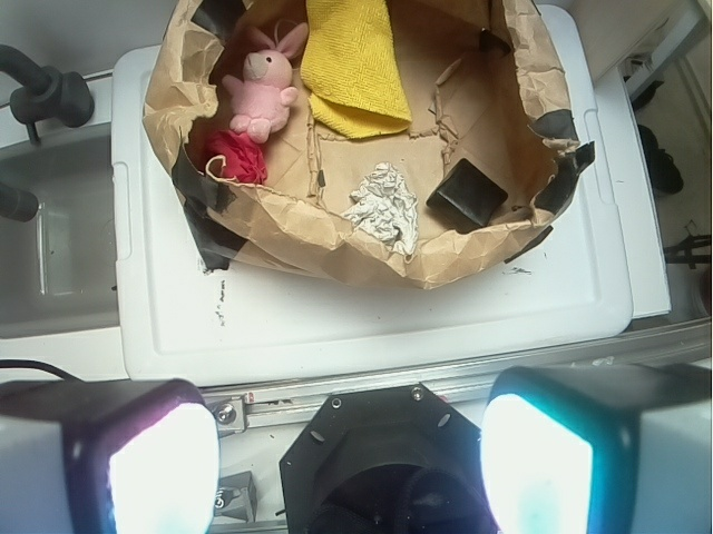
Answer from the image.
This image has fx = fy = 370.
Operator: How far does point (401, 157) lie from the point of view of this shot? Tell me briefly.
Robot: Depth: 0.311 m.
Operator: What is the depth value of point (224, 150)? Tell me briefly.
Robot: 0.288 m, roughly.
Operator: How much distance separates the camera from point (301, 286)? Tell me briefly.
Robot: It's roughly 0.302 m from the lens.
Operator: Tell me how far into the scene point (458, 77) sits, measured from the camera. Tell me briefly.
Robot: Maybe 0.315 m.
Operator: I'd like the distance from the camera to point (357, 385). Tell me briefly.
Robot: I'd say 0.298 m.
Operator: At what distance from the camera does point (318, 288) appear? Tell me briefly.
Robot: Depth: 0.301 m.
